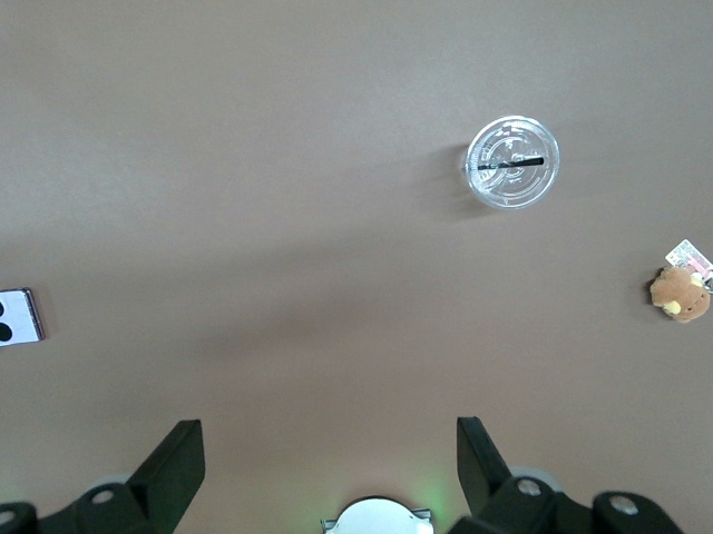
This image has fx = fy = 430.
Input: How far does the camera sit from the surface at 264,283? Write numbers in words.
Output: sixty-four centimetres
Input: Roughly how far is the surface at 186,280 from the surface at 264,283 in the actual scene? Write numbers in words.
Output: twelve centimetres
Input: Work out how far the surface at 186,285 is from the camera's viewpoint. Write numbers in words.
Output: sixty-five centimetres
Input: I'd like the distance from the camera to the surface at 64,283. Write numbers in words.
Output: sixty-six centimetres
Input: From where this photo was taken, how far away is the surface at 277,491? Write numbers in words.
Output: seventy-two centimetres
